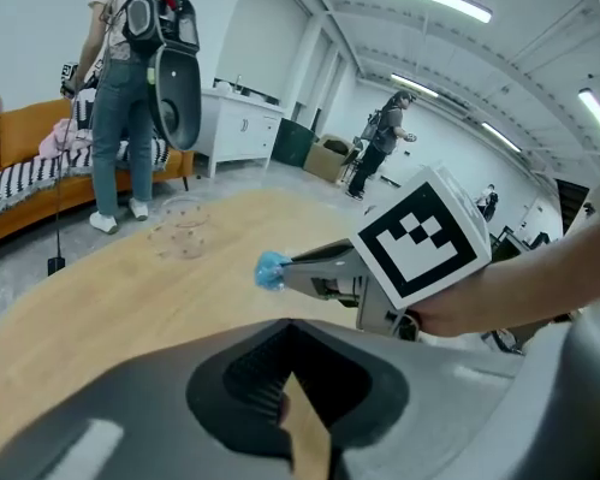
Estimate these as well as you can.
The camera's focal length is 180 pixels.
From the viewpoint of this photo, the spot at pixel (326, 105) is 376.7 cm away.
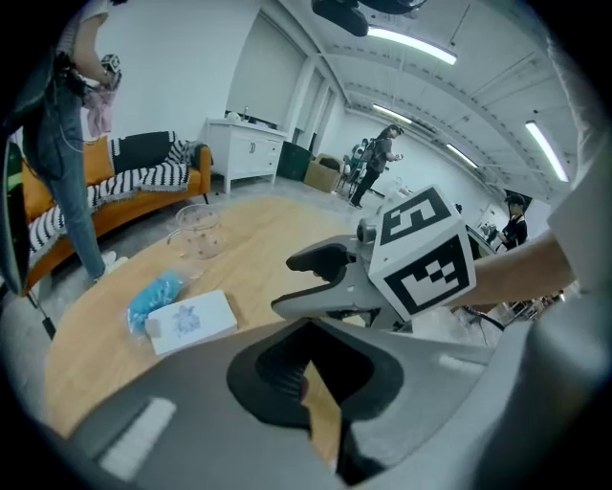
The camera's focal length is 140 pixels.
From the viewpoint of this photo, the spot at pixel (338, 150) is 453.5 cm away.
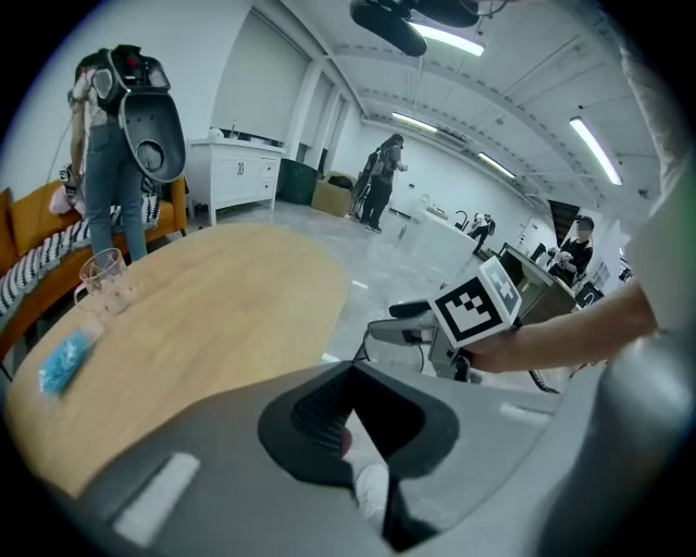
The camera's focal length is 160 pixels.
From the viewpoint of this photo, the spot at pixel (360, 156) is 429.4 cm away.
